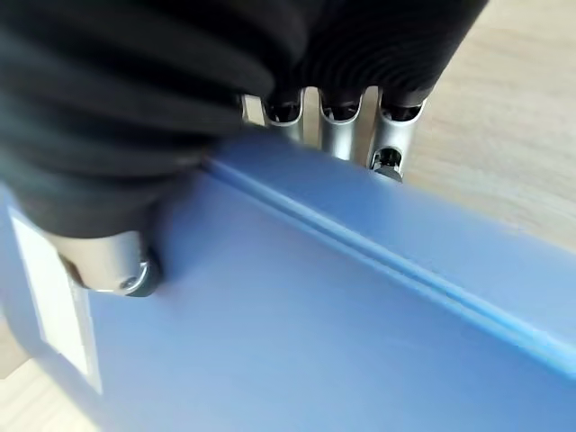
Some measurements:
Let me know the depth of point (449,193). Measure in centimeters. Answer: Depth: 16.8 centimeters.
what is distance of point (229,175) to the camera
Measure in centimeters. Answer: I'd say 7.3 centimeters.
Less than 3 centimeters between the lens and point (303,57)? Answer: No.
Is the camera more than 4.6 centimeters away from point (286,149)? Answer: Yes.
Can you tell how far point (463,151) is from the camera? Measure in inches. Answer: Close to 6.2 inches.
